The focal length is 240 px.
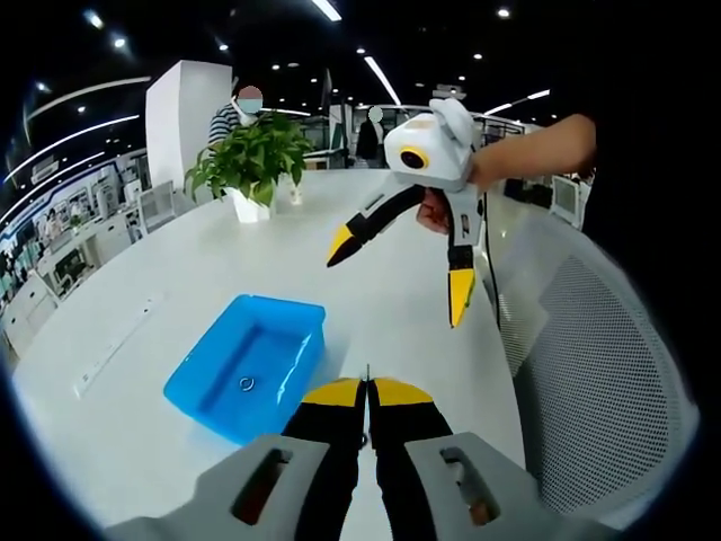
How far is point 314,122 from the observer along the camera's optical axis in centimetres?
501.5

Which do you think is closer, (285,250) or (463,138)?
(463,138)

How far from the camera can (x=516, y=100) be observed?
3.58m

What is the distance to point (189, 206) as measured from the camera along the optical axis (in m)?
2.30

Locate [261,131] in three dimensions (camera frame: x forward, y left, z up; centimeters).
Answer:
(55.8, 30.0, 40.6)

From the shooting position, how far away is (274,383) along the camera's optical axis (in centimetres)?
22.1

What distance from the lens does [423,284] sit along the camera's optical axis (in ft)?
1.25

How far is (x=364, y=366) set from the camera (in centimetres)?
24.8

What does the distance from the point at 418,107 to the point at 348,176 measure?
5.21 m

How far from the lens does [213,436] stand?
155 millimetres

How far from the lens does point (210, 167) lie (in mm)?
507

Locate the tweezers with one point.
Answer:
(367,377)

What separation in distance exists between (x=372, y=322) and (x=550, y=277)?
25.9 centimetres

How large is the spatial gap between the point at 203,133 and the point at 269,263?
10.420ft

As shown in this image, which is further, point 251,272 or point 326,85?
point 326,85

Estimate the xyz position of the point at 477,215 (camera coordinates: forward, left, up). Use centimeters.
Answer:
(20.5, -10.7, 5.3)

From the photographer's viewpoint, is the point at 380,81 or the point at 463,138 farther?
the point at 380,81

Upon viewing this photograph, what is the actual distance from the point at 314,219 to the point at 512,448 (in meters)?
0.68
